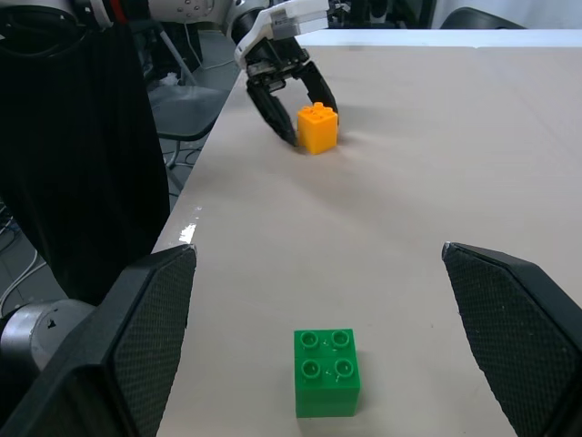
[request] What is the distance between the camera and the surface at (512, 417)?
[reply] approximately 0.072 meters
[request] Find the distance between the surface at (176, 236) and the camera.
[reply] approximately 0.287 meters
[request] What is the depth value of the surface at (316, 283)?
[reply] approximately 0.243 meters
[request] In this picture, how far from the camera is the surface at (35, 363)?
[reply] approximately 0.305 meters
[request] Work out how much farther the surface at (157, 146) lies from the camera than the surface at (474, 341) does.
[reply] approximately 0.678 meters
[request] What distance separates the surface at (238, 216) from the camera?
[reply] approximately 0.301 meters
